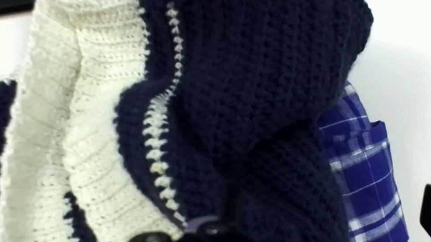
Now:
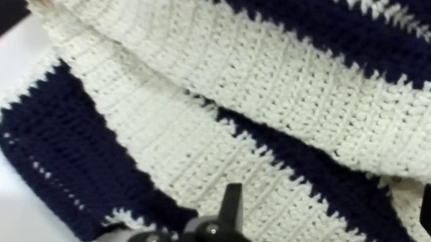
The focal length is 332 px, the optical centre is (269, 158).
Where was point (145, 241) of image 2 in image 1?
on the gripper
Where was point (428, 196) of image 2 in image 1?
on the gripper
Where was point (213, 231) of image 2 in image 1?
on the gripper
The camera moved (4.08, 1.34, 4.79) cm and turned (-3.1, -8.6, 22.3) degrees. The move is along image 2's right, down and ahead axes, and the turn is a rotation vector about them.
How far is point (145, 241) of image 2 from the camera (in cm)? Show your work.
In image 1: it moves with the camera, so can't triangulate
Estimated depth ≈ 10.4 cm
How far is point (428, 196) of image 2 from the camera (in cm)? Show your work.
In image 1: it moves with the camera, so can't triangulate
Estimated depth ≈ 15.5 cm
